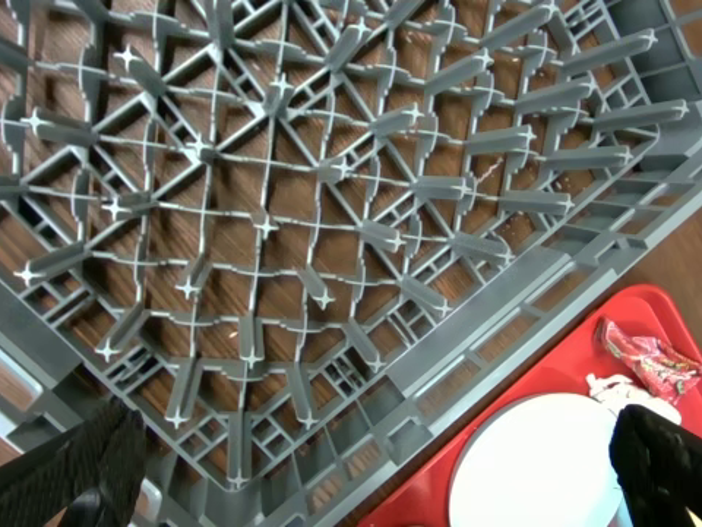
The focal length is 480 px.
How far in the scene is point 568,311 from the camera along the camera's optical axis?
0.297m

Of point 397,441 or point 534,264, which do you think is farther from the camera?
point 534,264

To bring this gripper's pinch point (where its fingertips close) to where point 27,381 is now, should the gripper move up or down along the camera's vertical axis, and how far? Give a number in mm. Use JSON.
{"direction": "down", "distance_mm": 32}

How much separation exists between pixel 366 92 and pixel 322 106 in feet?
0.108

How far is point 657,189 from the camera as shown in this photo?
0.337 m

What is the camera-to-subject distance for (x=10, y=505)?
0.066 metres

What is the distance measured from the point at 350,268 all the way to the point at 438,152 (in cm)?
11.1

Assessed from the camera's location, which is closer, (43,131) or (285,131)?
(43,131)

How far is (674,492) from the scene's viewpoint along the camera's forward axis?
0.073m

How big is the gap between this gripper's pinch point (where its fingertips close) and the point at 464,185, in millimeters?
237

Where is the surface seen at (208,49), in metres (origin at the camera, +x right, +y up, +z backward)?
(-0.090, 0.137, -0.307)

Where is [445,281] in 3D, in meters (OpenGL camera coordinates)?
(0.078, -0.015, -0.385)

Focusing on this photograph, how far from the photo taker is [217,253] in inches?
13.45

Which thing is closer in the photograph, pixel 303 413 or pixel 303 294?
pixel 303 413

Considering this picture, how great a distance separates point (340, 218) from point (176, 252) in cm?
11.7

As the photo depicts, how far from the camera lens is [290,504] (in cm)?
31.8

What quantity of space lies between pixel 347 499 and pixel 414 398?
7.8 cm

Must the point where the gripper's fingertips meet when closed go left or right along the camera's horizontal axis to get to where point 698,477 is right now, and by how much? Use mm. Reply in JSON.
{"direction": "right", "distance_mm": 47}

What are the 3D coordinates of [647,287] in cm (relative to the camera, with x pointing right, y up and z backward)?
(26.8, -2.2, -41.1)

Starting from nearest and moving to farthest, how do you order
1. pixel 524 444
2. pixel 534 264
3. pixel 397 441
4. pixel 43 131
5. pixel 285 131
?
pixel 43 131 → pixel 397 441 → pixel 285 131 → pixel 534 264 → pixel 524 444

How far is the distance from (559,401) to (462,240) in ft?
0.626

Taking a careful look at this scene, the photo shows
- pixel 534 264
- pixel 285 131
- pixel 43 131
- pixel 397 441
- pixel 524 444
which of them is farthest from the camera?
pixel 524 444

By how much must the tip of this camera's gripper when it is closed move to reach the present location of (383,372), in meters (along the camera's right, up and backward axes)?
(0.022, -0.052, -0.278)

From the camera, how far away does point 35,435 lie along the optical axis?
10.05 inches

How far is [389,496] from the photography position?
0.407 meters

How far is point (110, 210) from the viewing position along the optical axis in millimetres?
293

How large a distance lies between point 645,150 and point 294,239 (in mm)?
303
